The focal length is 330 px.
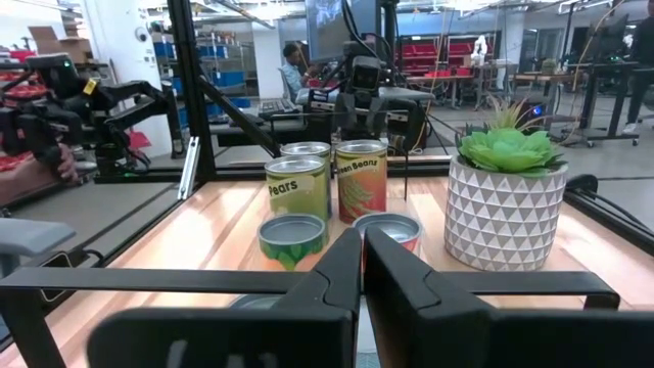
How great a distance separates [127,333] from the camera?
0.035 m

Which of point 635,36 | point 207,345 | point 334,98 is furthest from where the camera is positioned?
point 635,36

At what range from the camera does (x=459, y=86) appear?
4.371 meters

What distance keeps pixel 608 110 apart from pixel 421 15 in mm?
2661

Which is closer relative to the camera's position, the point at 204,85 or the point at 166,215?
the point at 166,215

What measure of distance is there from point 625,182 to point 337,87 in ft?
13.579

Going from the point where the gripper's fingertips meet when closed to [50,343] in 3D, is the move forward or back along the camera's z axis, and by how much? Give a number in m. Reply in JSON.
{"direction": "forward", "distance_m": 0.031}

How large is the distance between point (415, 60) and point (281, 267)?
4566mm

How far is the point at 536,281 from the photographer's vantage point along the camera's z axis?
10.9cm

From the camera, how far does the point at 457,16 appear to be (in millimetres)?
4157

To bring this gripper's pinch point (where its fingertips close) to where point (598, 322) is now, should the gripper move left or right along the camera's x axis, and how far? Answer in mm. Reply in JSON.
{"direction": "right", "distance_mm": 18}

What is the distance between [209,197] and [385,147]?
0.473 metres

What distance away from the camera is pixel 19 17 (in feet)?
11.218

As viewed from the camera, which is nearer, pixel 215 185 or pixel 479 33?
pixel 215 185

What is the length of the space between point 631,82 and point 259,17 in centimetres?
469.3

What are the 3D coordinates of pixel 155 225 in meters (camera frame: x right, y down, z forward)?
(-0.323, 0.070, 0.613)

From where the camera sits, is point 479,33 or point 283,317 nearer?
point 283,317

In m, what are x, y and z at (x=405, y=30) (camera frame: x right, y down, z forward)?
(0.946, -2.013, 4.276)

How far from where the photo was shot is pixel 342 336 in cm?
3.5

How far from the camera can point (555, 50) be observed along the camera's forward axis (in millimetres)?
4087

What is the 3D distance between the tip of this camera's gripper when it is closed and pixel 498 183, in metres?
0.321

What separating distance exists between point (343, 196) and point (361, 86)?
23.5cm

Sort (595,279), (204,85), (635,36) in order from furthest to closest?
1. (635,36)
2. (204,85)
3. (595,279)

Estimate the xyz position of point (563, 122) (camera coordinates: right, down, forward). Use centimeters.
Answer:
(300.4, -84.1, 429.4)

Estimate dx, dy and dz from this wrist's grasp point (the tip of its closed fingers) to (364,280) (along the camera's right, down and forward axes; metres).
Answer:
(-0.001, 0.008, -0.016)

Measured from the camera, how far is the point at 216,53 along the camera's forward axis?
4.384m

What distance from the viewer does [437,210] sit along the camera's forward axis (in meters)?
0.595
